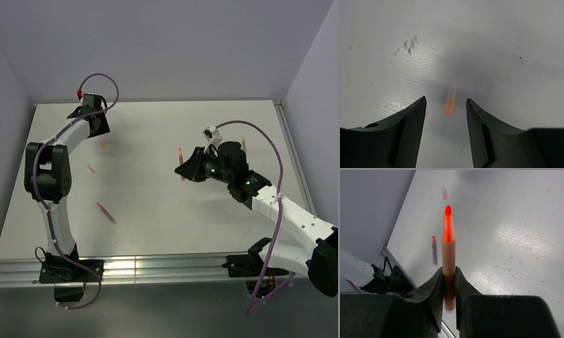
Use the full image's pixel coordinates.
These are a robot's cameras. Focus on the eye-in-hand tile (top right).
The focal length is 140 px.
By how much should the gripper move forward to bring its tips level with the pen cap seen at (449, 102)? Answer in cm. Around 3.0 cm
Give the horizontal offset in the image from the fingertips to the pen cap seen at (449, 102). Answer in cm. 0.3 cm to the right
